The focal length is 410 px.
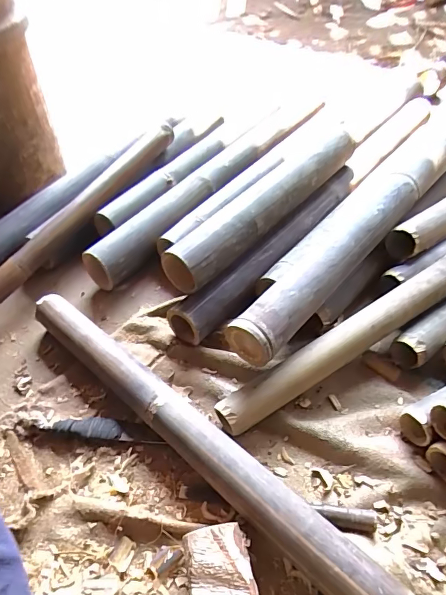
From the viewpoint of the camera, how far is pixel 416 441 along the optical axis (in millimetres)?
537

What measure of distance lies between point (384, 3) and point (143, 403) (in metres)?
2.40

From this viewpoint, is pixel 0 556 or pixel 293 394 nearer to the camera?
pixel 0 556

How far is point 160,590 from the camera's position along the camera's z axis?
16.43 inches

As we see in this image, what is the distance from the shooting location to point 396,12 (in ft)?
7.00

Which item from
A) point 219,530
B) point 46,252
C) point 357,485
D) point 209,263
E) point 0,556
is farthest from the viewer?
point 46,252

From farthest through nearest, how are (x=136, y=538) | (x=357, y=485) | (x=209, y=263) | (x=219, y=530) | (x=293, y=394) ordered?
(x=209, y=263), (x=293, y=394), (x=357, y=485), (x=136, y=538), (x=219, y=530)

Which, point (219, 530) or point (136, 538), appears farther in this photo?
point (136, 538)

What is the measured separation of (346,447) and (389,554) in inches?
5.33

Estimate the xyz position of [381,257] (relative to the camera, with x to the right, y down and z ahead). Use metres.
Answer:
(0.267, -0.055, 0.741)

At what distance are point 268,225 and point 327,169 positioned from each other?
0.18m

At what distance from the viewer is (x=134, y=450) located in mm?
547

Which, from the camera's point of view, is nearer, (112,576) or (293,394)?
(112,576)

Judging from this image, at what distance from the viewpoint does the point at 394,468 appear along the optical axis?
507 mm

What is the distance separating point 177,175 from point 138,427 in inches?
21.89

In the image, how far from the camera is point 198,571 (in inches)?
15.52

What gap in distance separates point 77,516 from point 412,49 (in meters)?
2.19

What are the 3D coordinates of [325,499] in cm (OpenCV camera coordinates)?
(13.2, 26.3, 49.6)

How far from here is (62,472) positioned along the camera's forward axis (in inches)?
20.92

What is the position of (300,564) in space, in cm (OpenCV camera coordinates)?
(8.2, 28.2, 39.0)

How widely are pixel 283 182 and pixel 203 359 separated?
13.01 inches

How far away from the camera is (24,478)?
520 millimetres

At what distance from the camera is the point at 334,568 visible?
1.235ft
